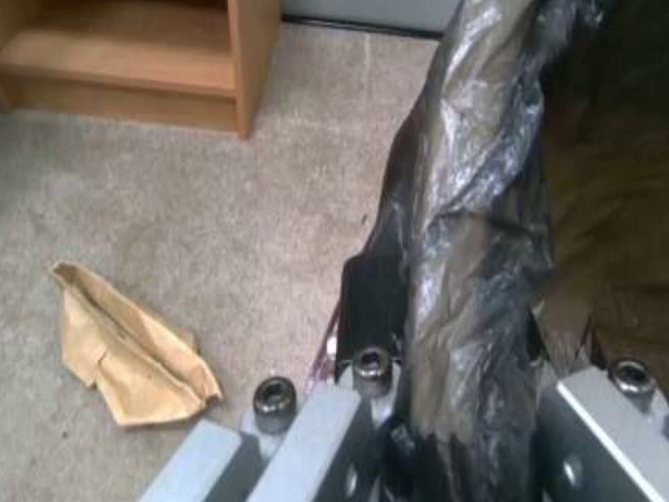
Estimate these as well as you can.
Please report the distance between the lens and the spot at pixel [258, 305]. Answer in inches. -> about 25.5 in
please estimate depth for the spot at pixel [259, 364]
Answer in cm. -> about 59.6 cm
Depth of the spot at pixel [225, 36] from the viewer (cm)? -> about 88.1 cm
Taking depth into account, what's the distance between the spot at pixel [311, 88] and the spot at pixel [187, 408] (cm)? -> about 51.7 cm
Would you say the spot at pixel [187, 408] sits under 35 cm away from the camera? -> nope
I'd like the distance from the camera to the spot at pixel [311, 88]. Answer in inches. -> about 36.2 in
